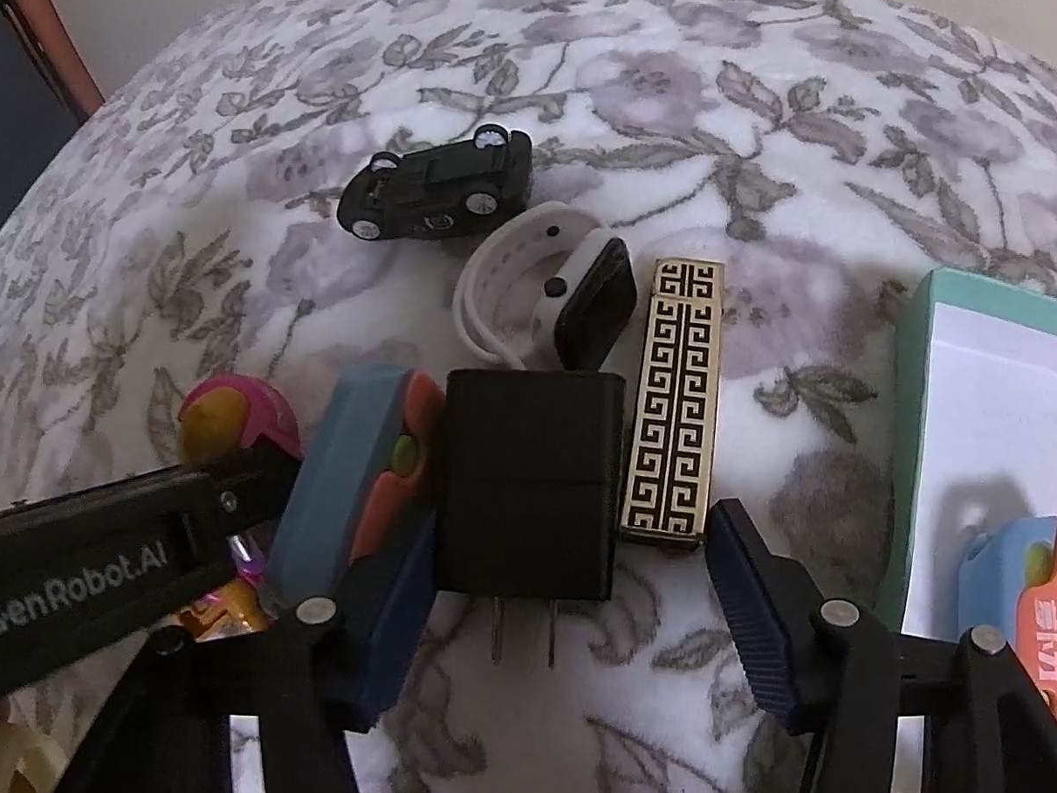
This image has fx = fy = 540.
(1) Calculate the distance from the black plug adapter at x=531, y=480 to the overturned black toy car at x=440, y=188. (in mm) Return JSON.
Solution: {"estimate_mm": 106}
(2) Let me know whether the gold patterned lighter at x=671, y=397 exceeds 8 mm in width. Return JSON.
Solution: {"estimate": true}
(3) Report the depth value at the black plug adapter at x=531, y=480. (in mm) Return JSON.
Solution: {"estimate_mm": 109}
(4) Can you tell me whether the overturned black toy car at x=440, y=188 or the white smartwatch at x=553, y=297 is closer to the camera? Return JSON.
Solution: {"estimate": "white smartwatch"}
